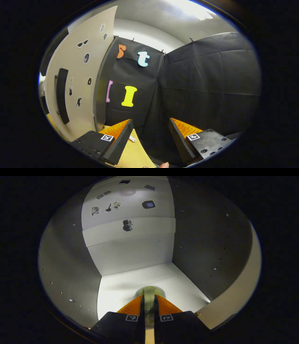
viewer distance to the point at <144, 257>: 31 centimeters
depth to the white back panel at <131, 248>: 27 centimeters
depth margin the point at <109, 257> over the point at <140, 220>: 4 centimeters
distance the white back panel at <131, 248> to the point at <109, 257>: 9 centimeters
